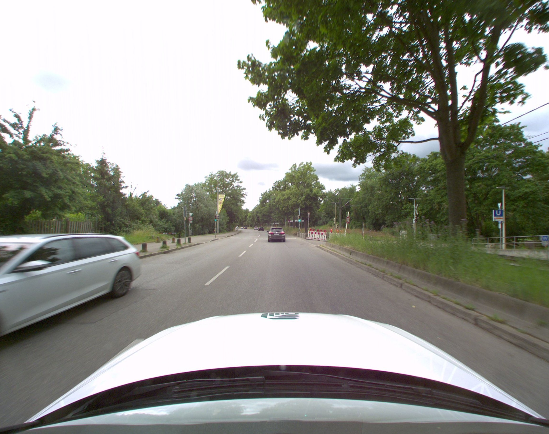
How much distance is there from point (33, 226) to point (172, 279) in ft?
53.6

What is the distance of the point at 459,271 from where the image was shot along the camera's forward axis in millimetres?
4711

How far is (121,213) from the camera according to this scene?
25.1 m

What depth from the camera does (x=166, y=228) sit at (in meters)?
42.8

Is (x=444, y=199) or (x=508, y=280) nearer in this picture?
(x=508, y=280)

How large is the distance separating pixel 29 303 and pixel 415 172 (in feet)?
126

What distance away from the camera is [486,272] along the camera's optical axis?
4205 millimetres

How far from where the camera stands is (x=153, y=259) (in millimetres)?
6582

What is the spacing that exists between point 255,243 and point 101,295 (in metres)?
16.4

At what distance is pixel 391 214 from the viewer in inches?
1720

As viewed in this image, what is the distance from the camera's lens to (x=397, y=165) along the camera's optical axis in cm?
1239

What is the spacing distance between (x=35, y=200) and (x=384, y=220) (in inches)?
1884

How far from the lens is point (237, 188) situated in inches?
2580

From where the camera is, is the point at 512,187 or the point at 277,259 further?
the point at 512,187

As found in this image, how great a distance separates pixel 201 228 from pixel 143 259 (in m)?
42.0

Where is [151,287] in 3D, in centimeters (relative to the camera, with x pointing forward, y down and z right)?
(597, 182, -318)

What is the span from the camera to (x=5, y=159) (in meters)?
13.6

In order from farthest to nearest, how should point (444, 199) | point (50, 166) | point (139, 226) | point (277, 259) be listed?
1. point (444, 199)
2. point (139, 226)
3. point (50, 166)
4. point (277, 259)

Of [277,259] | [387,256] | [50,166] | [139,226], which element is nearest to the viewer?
[387,256]

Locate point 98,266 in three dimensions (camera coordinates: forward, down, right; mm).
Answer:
(4496, 957, -3431)

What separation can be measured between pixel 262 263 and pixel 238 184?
183 ft

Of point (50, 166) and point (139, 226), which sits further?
point (139, 226)

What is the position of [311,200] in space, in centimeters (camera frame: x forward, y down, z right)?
(3504, -248, 557)
